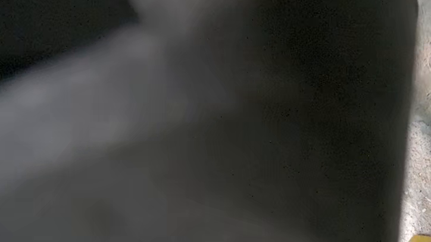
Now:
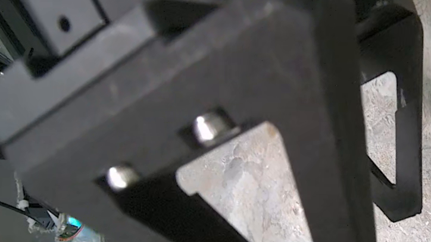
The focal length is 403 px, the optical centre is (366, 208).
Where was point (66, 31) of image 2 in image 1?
moved
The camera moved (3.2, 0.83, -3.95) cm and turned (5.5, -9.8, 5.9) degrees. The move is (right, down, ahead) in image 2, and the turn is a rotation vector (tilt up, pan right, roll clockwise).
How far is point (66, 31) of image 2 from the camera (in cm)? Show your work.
In image 1: it moved, so can't triangulate
Depth ≈ 7.2 cm
